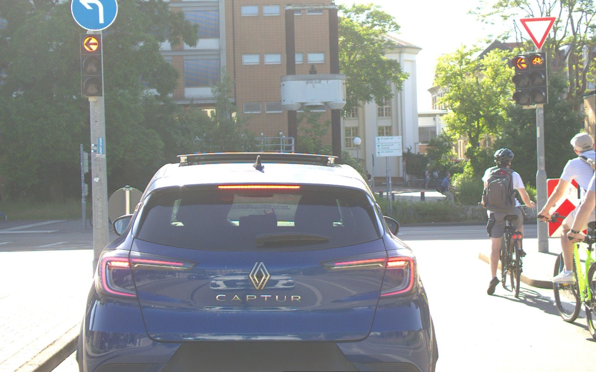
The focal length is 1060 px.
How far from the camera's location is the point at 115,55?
54186mm

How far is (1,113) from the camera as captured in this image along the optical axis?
164ft

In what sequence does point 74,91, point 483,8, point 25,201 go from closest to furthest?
point 74,91
point 25,201
point 483,8

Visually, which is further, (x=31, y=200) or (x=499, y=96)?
(x=499, y=96)

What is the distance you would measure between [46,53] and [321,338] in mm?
50932

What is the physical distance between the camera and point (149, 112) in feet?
174

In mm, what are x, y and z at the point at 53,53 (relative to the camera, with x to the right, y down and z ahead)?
(-11568, -6091, 50690)

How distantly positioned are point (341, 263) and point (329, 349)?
406 millimetres

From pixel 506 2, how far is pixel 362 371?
67.6 metres

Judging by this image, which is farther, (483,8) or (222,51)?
(222,51)

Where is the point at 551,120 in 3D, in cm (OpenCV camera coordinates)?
(922, -222, 3841)

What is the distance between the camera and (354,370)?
4.86 m

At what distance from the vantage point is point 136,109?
52.6 metres

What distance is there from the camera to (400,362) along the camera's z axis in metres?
4.88

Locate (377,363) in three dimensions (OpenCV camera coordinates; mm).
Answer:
(372, 823, 4855)

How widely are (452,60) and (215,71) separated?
57.9 feet

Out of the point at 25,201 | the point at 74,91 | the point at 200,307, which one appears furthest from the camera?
the point at 25,201

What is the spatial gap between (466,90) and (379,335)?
7232 centimetres

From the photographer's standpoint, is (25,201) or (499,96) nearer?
(25,201)

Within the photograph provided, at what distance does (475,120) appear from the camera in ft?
260

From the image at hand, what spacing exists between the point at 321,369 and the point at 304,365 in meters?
0.08

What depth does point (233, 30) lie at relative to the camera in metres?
79.3

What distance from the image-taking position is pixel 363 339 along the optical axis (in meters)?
4.92
